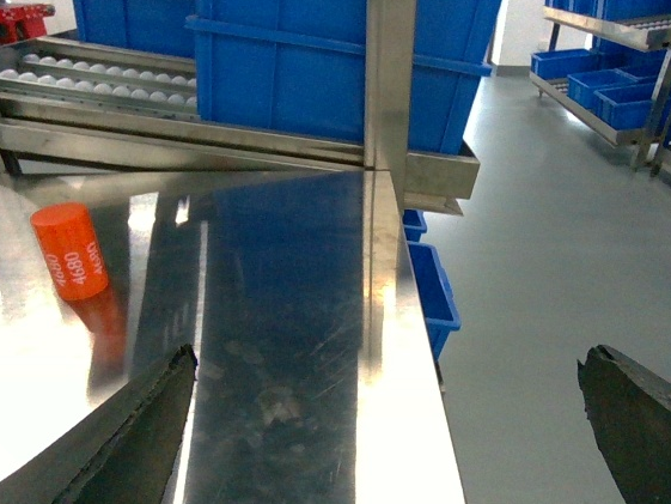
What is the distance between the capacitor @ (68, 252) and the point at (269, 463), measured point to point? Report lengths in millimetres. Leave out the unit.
271
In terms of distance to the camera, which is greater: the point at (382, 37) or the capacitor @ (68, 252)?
point at (382, 37)
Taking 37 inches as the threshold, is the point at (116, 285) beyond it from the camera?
no
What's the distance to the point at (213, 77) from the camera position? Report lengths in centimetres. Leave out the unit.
77.3
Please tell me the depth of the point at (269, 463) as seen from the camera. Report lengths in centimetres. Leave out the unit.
30.5
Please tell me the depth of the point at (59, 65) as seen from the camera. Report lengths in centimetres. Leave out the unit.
104.2
